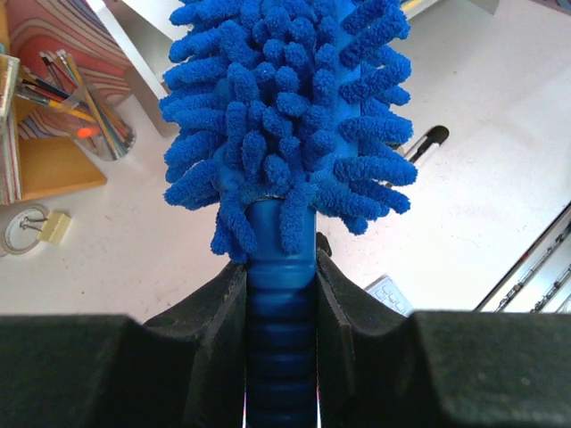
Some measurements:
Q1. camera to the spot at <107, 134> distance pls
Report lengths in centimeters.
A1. 60.3cm.

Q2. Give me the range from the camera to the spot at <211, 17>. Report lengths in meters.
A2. 0.120m.

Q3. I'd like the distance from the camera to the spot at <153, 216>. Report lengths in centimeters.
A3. 57.9cm.

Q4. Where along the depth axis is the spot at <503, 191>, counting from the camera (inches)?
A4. 19.2in.

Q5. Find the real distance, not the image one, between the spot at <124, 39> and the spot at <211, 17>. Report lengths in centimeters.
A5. 23.2cm.

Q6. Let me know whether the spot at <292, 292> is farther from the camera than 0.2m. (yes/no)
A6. No.

